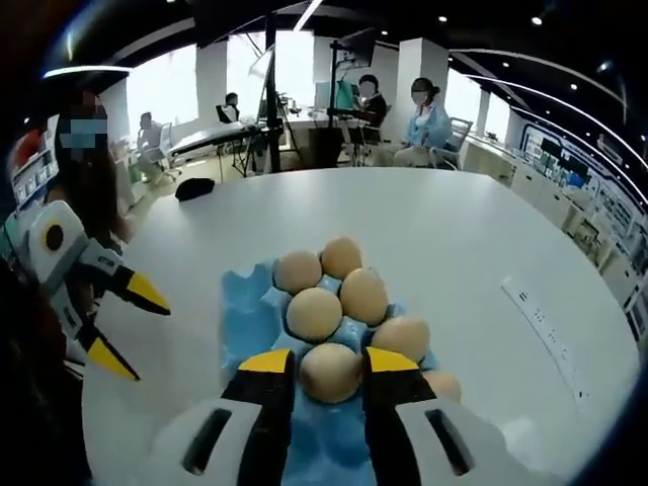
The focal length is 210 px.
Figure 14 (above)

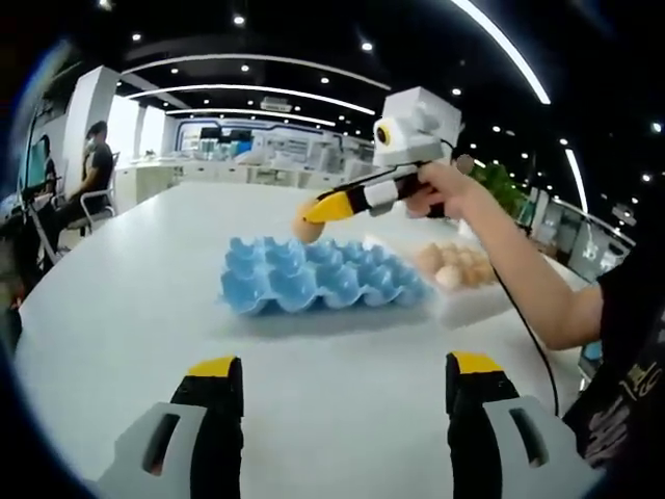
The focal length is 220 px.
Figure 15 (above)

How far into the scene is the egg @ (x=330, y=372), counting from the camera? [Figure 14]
That's 9.9 cm.
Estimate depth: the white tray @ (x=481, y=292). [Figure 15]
About 26.7 cm from the camera.
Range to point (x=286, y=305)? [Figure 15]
The depth is 19.3 cm.
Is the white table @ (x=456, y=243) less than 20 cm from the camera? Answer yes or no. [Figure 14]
No
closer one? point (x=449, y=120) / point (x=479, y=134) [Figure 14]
That would be point (x=449, y=120).
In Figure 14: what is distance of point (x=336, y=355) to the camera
I'd estimate 10.7 cm.
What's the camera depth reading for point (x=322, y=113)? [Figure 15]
It's 475.2 cm away.
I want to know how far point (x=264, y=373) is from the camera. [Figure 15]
It's about 14.4 cm away.
